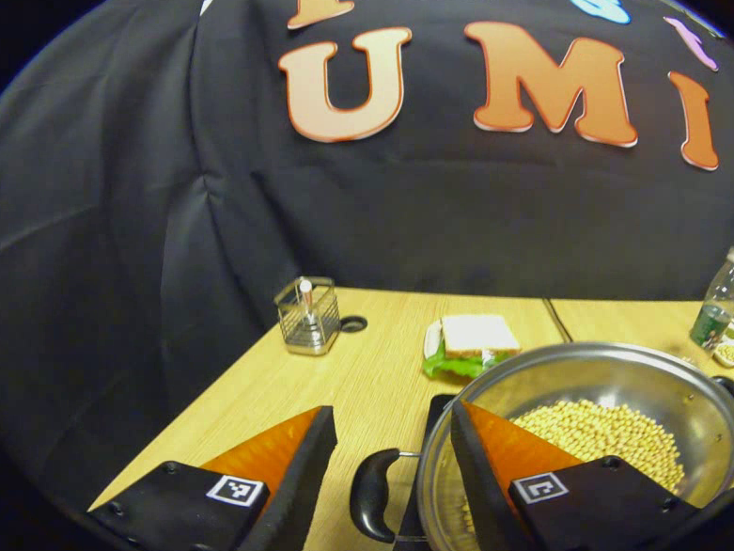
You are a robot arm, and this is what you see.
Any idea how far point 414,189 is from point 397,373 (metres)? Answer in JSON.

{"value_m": 0.422}

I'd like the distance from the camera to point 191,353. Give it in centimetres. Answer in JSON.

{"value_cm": 65.2}

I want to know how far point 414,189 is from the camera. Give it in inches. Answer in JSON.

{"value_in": 24.0}

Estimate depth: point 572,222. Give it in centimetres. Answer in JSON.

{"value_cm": 52.1}

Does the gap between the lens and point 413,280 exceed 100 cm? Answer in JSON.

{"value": false}

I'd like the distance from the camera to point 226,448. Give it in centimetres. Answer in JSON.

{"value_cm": 28.4}

